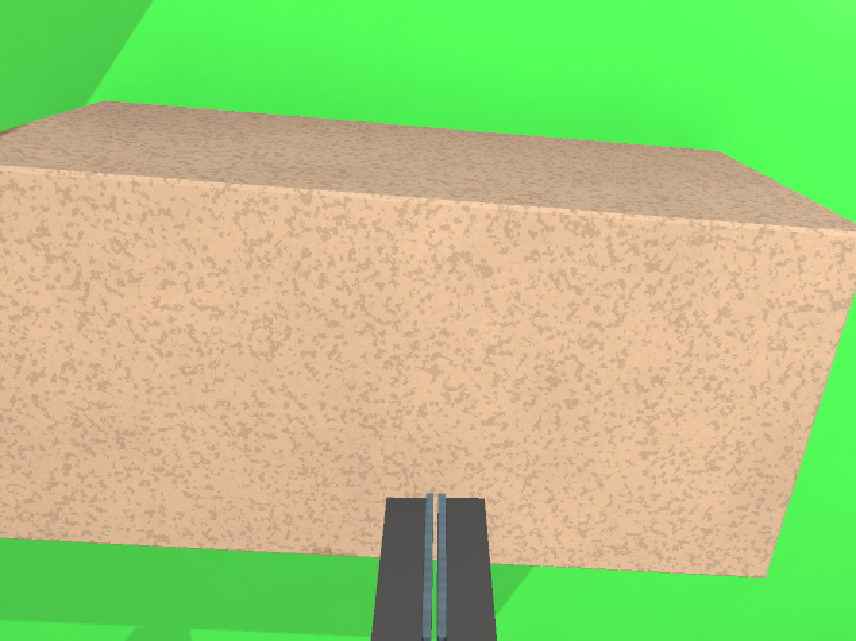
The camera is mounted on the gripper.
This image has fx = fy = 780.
[INFO] the box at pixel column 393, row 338 side-to-side offset from the fingertips: left: 0.8 cm
[INFO] finger alignment to the spot at pixel column 826, row 304: right: 7.3 cm / up: 2.8 cm
[INFO] wrist frame vert delta from the gripper axis to the box: up: 2.2 cm
[INFO] left-right and up-down from the gripper axis to the spot at pixel column 274, row 578: left: 5.9 cm / down: 10.7 cm
[INFO] the box forward distance from tips along the gripper's pointing direction: 2.8 cm
[INFO] the spot at pixel column 826, row 304 approach-axis distance ahead of gripper: 2.8 cm
[INFO] the spot at pixel column 274, row 578 depth from viewpoint: 27.8 cm
